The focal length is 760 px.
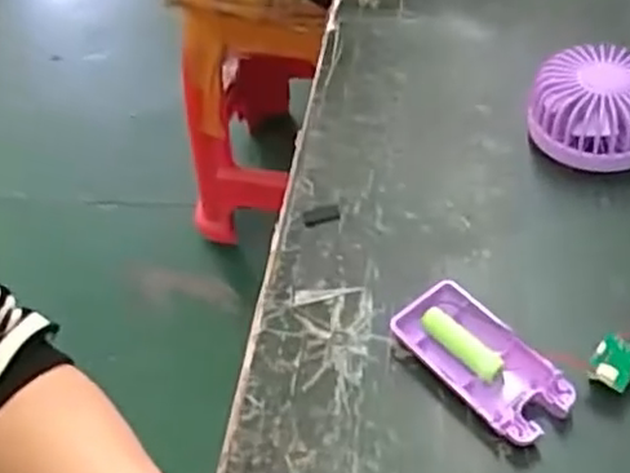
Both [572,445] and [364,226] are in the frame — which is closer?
[572,445]

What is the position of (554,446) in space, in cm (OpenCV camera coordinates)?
(11.4, 10.0, 35.6)

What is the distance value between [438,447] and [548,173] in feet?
0.655

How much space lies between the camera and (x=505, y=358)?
0.375 m

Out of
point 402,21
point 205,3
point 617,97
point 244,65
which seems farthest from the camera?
point 244,65

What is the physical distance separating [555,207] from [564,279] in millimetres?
50

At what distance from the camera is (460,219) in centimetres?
44.9

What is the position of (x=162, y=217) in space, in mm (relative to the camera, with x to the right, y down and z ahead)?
(-301, -39, 1545)

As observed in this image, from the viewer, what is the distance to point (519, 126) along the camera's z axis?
19.39 inches

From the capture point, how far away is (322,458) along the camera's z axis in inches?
14.45

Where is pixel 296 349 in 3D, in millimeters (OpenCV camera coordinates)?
(-9, 60, 410)

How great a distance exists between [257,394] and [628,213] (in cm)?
25.0

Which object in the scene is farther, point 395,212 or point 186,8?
point 186,8

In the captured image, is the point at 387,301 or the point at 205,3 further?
the point at 205,3

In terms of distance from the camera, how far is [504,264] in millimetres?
434

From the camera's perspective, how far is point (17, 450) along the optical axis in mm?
311

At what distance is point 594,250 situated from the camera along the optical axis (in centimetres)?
44.1

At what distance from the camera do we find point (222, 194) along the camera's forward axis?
1.379 meters

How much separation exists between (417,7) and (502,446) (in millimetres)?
388

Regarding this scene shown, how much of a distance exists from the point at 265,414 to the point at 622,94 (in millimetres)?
283

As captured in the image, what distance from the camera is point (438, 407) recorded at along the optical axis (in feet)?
1.245

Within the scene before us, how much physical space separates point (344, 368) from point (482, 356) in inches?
2.83

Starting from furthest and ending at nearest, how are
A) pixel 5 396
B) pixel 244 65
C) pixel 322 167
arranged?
pixel 244 65
pixel 322 167
pixel 5 396
